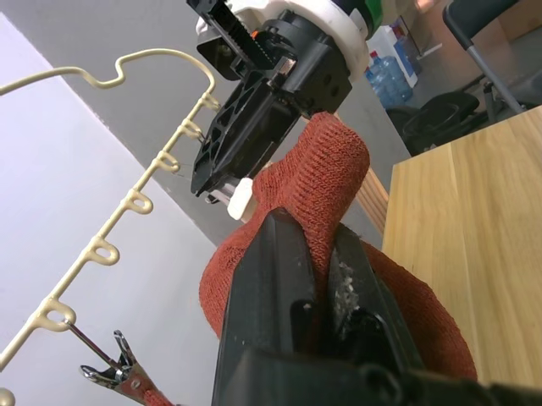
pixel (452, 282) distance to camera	0.364 m
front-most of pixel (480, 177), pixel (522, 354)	pixel (522, 354)
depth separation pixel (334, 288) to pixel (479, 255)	0.291 m
